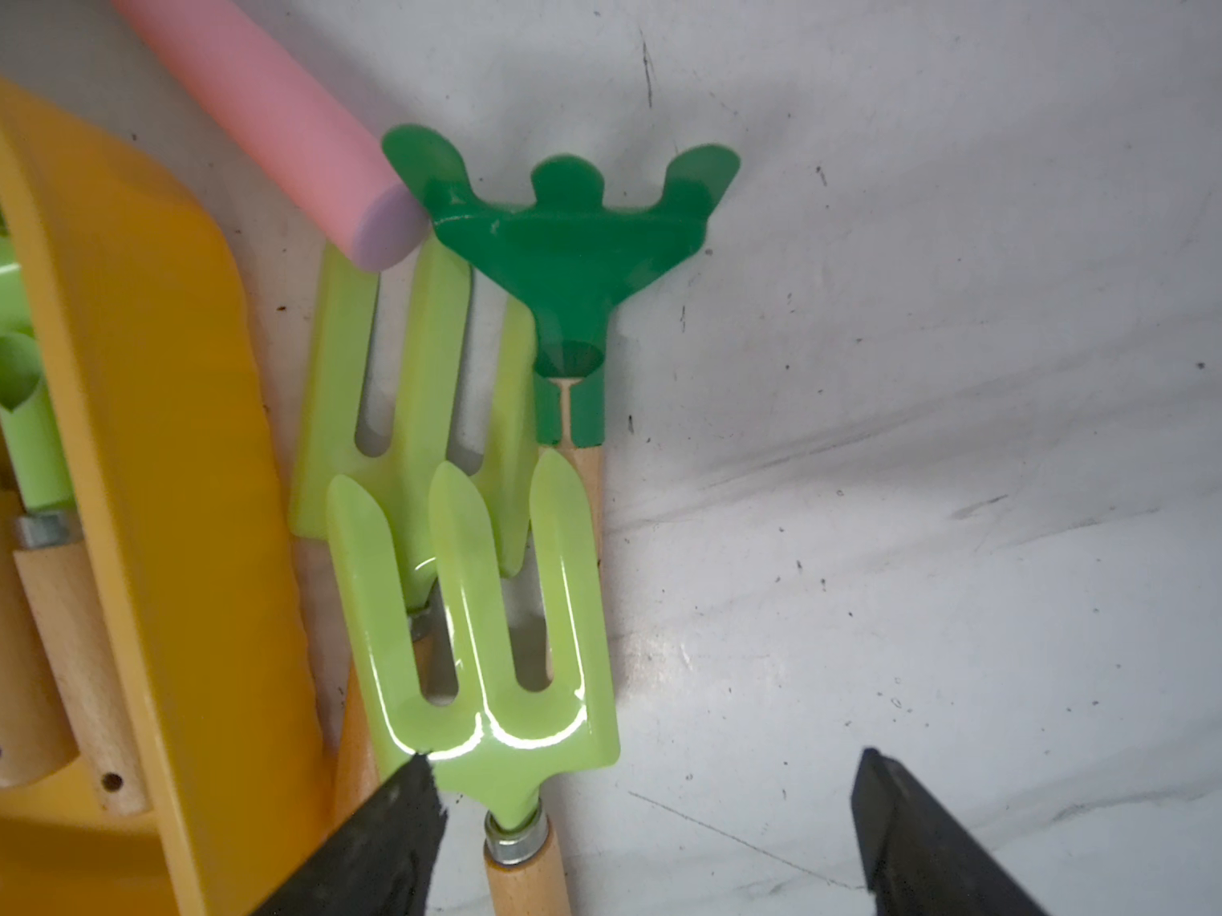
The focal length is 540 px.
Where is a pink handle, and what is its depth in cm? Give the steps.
Pixel: (316, 151)
Edges: (240, 145), (311, 76)
Size in the image = sqrt((311 - 240)^2 + (145 - 76)^2) = 99 px
Real size: about 2.3 cm
Depth = focal length * real size / size in the image = 540 * 2.3 / 99 = 12.5 cm
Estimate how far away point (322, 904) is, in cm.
6.1
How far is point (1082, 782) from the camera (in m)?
0.180
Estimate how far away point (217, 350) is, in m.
0.137
